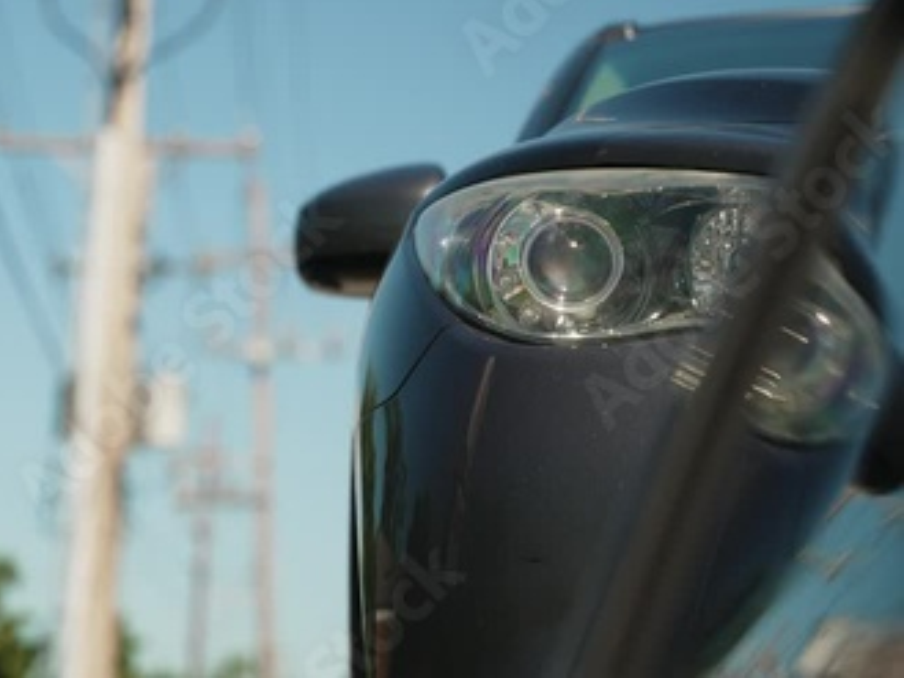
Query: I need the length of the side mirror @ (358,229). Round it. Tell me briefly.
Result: Around 30 centimeters, longest side.
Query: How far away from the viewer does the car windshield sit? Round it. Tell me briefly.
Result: Maybe 416 centimeters.
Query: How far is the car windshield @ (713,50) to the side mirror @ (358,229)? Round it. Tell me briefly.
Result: Roughly 93 centimeters in a straight line.
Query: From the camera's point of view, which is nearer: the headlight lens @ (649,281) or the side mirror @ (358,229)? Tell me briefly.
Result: The headlight lens is closer.
